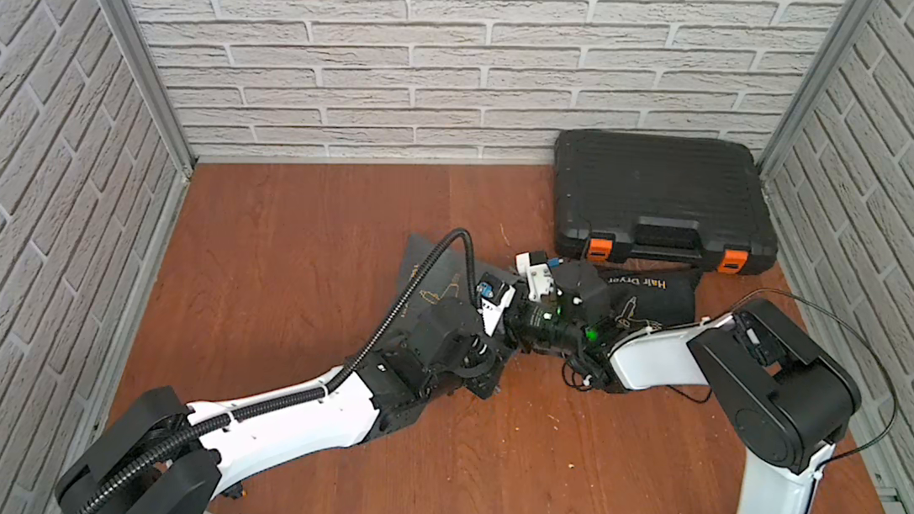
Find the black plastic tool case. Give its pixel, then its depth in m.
(709, 188), 1.125 m
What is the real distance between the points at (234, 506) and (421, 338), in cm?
41.8
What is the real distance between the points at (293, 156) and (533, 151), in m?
0.497
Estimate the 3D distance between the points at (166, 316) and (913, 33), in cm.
123.1
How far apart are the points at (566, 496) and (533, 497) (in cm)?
4.5
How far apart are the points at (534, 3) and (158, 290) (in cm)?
79.1
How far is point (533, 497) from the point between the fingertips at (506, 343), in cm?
21.3
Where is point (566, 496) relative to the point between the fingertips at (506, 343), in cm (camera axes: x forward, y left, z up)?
-0.7, -8.1, -20.8
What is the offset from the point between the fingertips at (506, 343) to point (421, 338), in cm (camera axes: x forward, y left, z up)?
-20.1, 10.8, 4.5
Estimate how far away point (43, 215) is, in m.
0.828
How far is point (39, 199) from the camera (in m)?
0.816
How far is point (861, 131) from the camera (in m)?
0.989
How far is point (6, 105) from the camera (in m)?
0.753
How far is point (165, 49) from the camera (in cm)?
106.7
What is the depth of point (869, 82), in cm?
97.5
